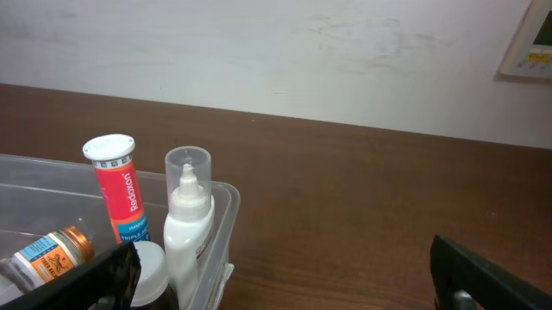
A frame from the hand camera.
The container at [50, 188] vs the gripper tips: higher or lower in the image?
The container at [50, 188] is higher in the image.
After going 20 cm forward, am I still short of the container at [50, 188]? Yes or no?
No
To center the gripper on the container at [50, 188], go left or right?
The container at [50, 188]? left.
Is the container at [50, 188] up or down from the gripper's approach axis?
Move down.
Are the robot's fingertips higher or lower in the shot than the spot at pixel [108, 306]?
The robot's fingertips are higher in the shot.
